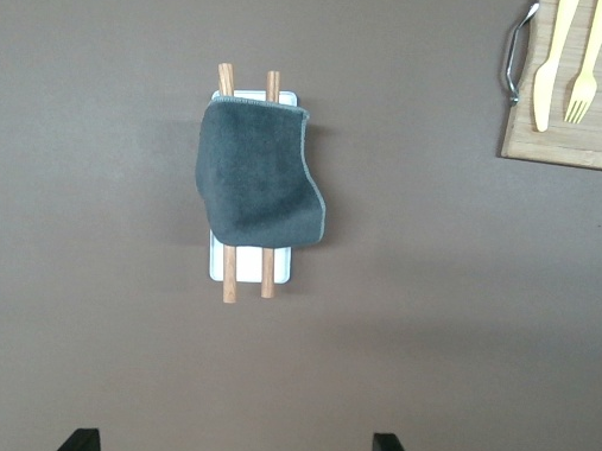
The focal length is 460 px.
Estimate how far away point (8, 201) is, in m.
0.613
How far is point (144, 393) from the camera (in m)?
0.655
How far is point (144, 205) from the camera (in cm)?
60.8
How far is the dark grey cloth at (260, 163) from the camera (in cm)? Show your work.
Real span ~ 14.7 cm
Edges: (260, 101), (260, 246)
Apparent span = 246 - 101 = 145 px
Distance from the camera = focal length * real span / apparent span = 460 * 14.7 / 145 = 46.6 cm
